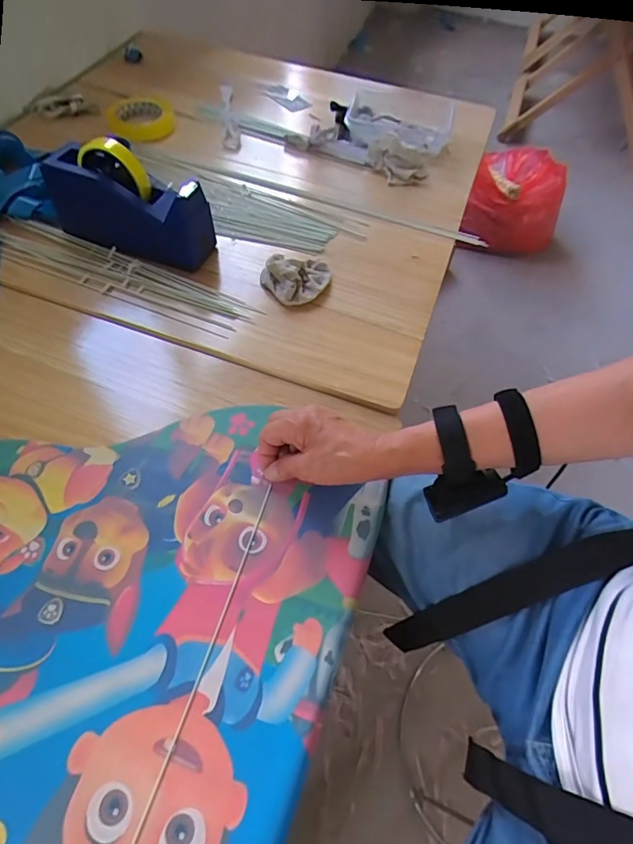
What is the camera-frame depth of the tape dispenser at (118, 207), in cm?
58.9
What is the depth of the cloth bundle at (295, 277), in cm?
61.2
